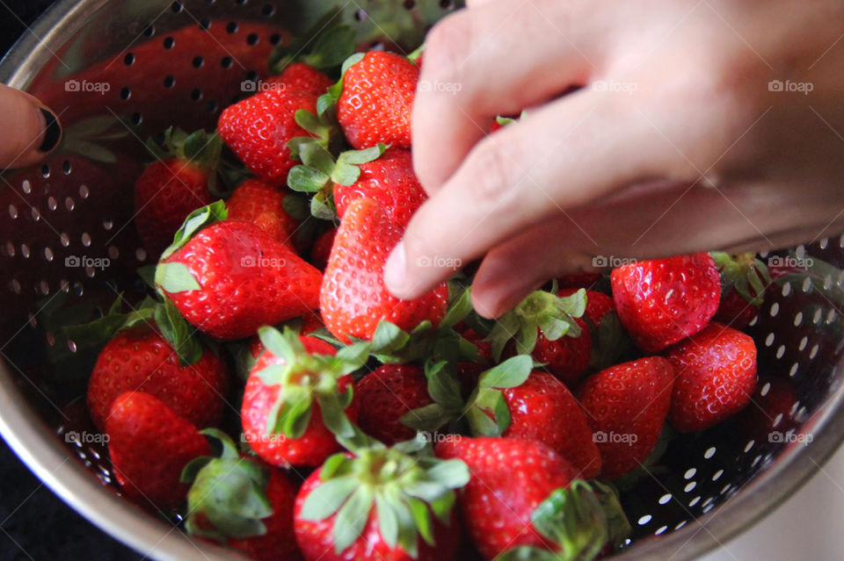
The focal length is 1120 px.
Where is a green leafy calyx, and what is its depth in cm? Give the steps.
Position in the image: (309, 384)
Edge pixels: (272, 327), (345, 438)
Size in pixels = √((345 − 272)² + (438 − 327)²) = 133 px
Physical size ≈ 3.1 cm
Distance = focal length × physical size / size in pixels = 1120 × 3.1 / 133 = 26.1 cm
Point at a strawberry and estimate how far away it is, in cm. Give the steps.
Position in the image: (235, 276)
Edge pixels: (163, 255), (317, 299)
Size in pixels = √((317 − 163)² + (299 − 255)²) = 160 px
Physical size ≈ 4.3 cm
Distance = focal length × physical size / size in pixels = 1120 × 4.3 / 160 = 30.1 cm
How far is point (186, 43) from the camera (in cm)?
35.8
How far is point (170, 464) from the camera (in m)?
0.280
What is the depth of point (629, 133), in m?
0.216
